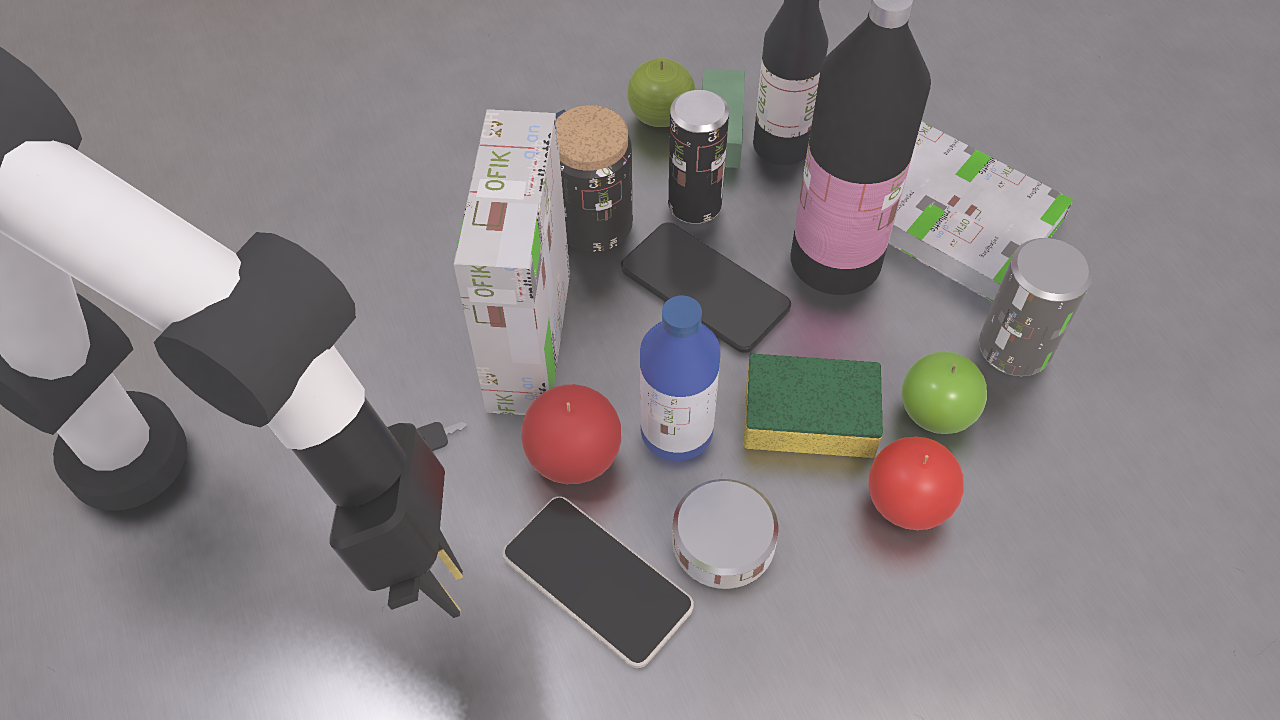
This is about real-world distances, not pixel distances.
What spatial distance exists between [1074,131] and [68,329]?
3.166 ft

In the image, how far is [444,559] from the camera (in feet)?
2.708

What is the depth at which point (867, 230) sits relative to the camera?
1.034 metres

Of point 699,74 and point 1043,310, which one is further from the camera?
point 699,74

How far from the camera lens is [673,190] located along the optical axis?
44.57 inches

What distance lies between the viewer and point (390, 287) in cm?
111.9

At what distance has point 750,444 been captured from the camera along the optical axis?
3.322 ft

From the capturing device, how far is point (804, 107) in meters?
1.138

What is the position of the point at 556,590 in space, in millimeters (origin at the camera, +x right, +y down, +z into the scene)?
(-67, 184, 942)

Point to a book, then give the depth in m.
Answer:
(970,211), 1.130 m

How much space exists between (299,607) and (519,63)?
0.639m

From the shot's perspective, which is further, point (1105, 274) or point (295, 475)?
point (1105, 274)

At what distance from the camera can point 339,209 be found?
1172mm

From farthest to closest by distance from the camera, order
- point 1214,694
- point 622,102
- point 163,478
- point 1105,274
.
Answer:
point 622,102
point 1105,274
point 163,478
point 1214,694

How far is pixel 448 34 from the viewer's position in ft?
4.303

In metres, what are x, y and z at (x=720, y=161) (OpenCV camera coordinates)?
(0.075, -0.184, 1.096)

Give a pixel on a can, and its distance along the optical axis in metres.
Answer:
(1034, 306), 0.974 metres

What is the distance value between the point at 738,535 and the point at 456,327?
338 millimetres

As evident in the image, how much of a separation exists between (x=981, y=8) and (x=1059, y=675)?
2.519 feet
